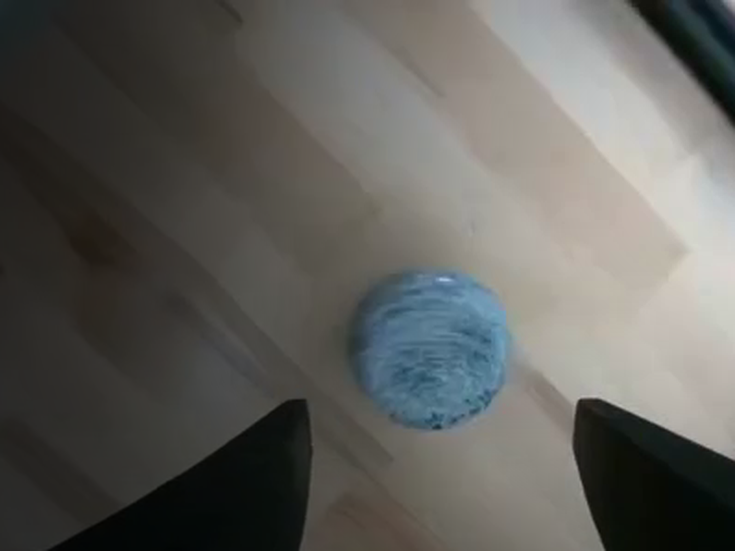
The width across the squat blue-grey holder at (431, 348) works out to 2.6 inches.
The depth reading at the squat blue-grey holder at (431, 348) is 9.3 inches.
